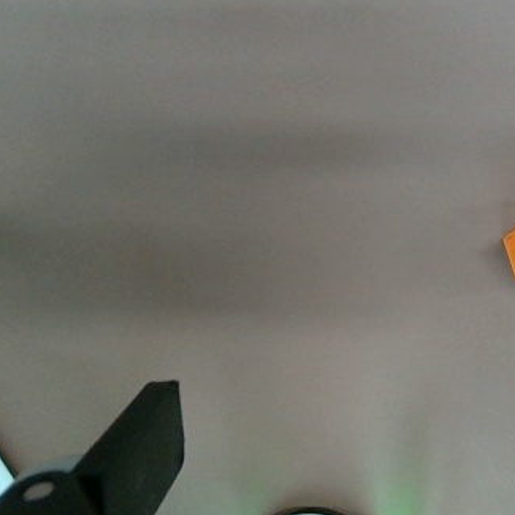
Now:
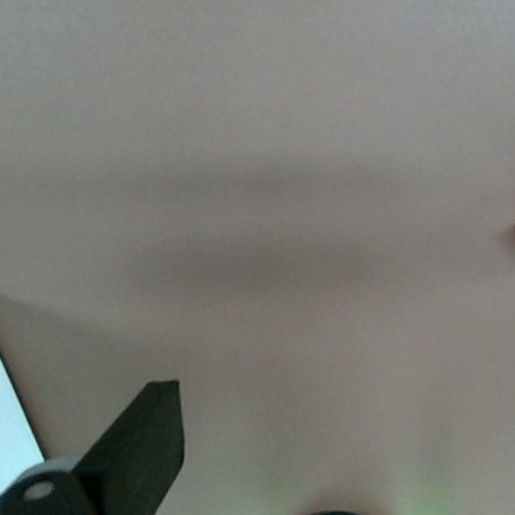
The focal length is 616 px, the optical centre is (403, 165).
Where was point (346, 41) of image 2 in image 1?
[308, 37]
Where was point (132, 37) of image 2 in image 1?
[52, 29]
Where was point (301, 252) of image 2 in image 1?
[266, 267]
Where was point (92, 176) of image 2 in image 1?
[23, 186]
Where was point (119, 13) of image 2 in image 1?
[34, 0]
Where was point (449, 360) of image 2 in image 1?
[426, 372]
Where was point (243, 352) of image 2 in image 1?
[207, 364]
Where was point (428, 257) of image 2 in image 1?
[405, 272]
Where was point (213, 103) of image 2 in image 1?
[155, 107]
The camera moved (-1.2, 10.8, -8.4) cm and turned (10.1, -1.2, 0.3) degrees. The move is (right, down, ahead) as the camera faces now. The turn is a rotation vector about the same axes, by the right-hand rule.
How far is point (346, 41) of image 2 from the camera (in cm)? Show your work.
Match in image 1: (308, 37)
Lens distortion: small
Without the rotation = (308, 37) rotated by (-10.1, 1.2, -0.3) degrees = (323, 148)
Shift in y = 148 - 41 = 107 px
Pixels from centre = 148 - 165 = -17 px
Depth = (focal length * move down - pixels from centre * move ahead) / shift = (616 * 10.8 - (-17) * (-8.4)) / 107 = (6652.8 - 142.8) / 107 = 6510 / 107 = 60.8 cm
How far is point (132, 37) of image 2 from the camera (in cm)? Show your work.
Match in image 1: (52, 29)
Lens distortion: small
Without the rotation = (52, 29) rotated by (-10.1, 1.2, -0.3) degrees = (76, 142)
Shift in y = 142 - 37 = 105 px
Pixels from centre = 142 - 165 = -23 px
Depth = (focal length * move down - pixels from centre * move ahead) / shift = (616 * 10.8 - (-23) * (-8.4)) / 105 = (6652.8 - 193.2) / 105 = 6459.6 / 105 = 61.5 cm
